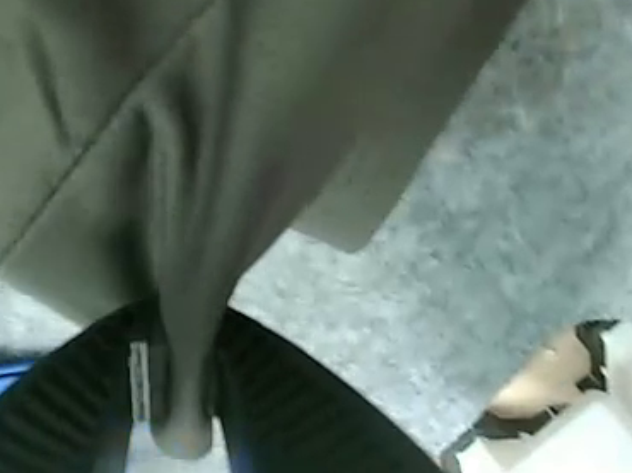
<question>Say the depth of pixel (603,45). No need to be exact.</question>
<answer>I'd say 7 inches.</answer>
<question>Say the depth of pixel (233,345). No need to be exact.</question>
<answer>I'd say 5 inches.</answer>
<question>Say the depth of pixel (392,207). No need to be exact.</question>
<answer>I'd say 7 inches.</answer>
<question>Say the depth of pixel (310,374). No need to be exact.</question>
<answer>I'd say 4 inches.</answer>
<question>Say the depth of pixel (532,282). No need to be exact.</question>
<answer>I'd say 8 inches.</answer>
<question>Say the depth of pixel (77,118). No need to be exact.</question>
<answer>I'd say 6 inches.</answer>
